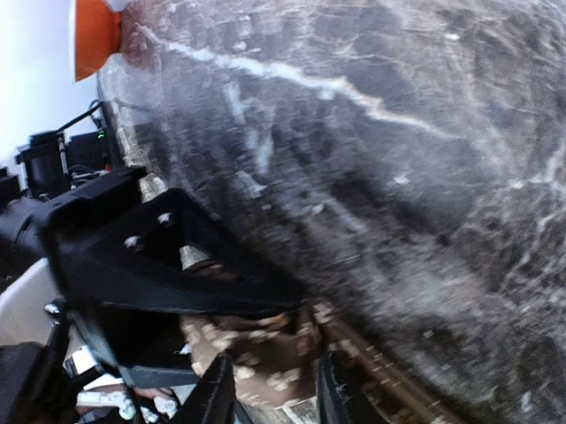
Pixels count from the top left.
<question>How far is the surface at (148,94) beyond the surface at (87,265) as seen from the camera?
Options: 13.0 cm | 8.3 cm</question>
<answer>13.0 cm</answer>
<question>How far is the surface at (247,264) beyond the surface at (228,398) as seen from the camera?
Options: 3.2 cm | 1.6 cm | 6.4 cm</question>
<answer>3.2 cm</answer>
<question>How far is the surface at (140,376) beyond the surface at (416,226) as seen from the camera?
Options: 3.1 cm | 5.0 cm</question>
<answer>5.0 cm</answer>
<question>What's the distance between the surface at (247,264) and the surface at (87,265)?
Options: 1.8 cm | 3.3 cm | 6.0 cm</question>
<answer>6.0 cm</answer>
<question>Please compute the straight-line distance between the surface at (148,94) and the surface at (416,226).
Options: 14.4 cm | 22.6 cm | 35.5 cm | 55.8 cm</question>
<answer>22.6 cm</answer>
